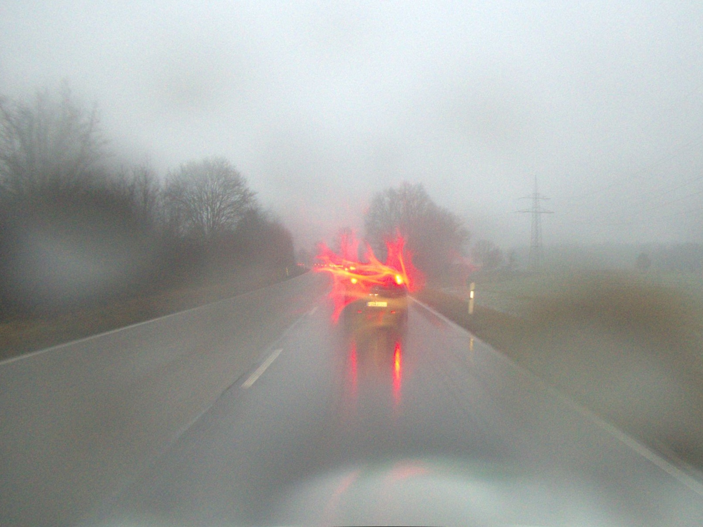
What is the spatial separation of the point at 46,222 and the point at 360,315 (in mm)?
18403

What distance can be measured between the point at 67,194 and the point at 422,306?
63.4 ft

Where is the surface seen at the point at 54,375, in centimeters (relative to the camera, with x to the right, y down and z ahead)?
(-399, 144, 975)

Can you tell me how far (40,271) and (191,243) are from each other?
21.6 meters

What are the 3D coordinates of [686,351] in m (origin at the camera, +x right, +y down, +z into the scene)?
(16.93, 4.22, 35.14)

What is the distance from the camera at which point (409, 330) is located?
17.4 metres

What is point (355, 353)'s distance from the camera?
1742 centimetres

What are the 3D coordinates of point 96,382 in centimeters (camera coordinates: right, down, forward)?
(-316, 142, 899)

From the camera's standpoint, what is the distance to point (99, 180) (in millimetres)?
29182

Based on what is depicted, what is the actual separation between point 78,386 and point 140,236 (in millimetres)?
31032

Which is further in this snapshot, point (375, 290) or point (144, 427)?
point (375, 290)

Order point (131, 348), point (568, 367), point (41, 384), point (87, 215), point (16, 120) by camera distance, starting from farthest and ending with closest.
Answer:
point (87, 215), point (16, 120), point (131, 348), point (568, 367), point (41, 384)

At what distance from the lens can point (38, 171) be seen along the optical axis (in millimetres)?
27525

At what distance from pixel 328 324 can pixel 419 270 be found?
102 inches

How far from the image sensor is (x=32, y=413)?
7268 mm

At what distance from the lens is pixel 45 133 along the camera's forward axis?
89.7 feet

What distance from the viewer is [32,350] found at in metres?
12.1

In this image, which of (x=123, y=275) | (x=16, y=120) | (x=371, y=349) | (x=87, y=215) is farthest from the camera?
(x=123, y=275)

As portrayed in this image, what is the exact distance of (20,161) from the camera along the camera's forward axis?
26941 mm

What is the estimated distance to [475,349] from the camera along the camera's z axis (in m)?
20.6

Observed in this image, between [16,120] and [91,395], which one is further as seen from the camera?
[16,120]

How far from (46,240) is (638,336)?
108 ft

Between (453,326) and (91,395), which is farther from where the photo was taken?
(453,326)
